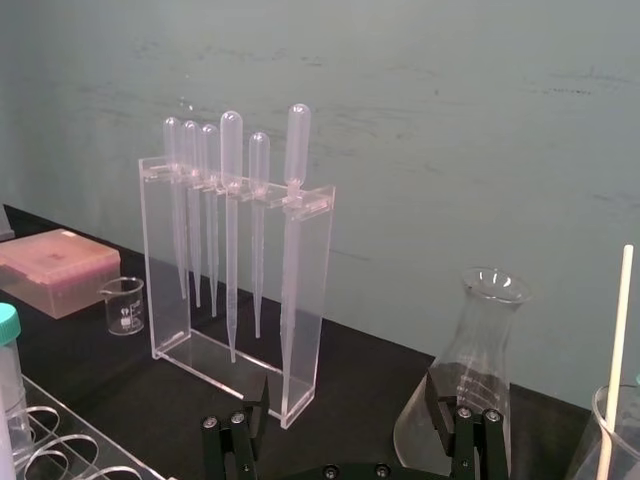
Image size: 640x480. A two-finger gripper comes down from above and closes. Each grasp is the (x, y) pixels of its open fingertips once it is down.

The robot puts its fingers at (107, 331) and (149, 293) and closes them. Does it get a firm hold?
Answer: Yes

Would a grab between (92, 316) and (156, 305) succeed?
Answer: Yes

